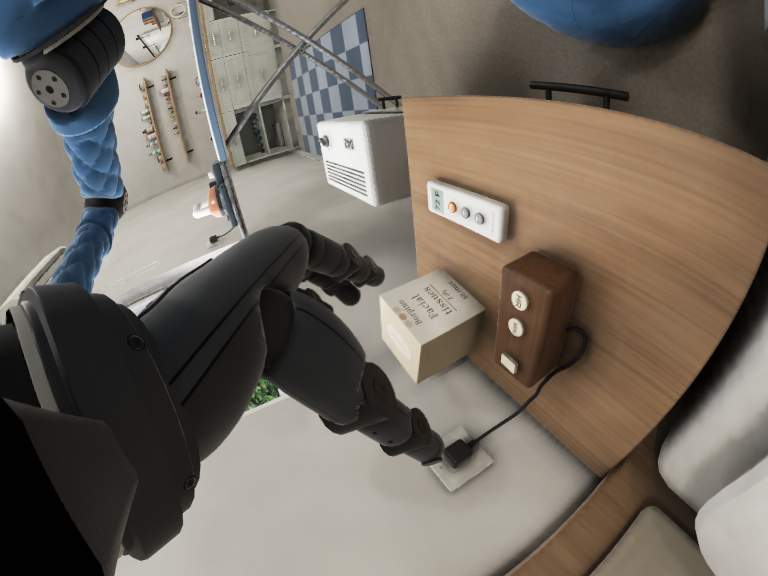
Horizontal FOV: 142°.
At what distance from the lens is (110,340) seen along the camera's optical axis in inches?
1.48

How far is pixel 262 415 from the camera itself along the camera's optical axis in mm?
519

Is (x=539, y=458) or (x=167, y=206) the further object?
(x=167, y=206)

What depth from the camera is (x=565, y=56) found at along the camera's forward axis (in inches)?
22.07

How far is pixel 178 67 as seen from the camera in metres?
2.343

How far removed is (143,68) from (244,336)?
4220 millimetres

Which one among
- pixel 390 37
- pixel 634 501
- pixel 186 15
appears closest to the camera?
pixel 634 501

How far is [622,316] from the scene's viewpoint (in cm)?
24.7

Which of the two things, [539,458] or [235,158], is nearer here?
[539,458]

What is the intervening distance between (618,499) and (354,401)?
42.3cm

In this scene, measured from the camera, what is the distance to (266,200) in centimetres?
166.4

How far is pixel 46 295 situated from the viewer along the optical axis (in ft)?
0.104

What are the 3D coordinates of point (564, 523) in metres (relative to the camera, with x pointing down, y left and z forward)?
(0.309, -0.237, 0.272)

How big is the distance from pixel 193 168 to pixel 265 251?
3989 millimetres

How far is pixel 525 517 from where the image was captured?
12.49 inches

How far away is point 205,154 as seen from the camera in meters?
3.052

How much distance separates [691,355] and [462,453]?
0.326 meters

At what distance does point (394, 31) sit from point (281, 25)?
1.941 feet

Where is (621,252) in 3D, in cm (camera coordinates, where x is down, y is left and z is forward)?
(-3.3, -22.2, 22.8)

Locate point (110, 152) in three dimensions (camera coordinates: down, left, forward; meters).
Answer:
(-0.199, 0.402, 0.296)

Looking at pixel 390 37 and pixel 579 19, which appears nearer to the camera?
pixel 579 19

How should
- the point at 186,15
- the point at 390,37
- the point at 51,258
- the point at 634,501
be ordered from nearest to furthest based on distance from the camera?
the point at 634,501 < the point at 390,37 < the point at 51,258 < the point at 186,15

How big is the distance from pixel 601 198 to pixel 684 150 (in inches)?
3.82
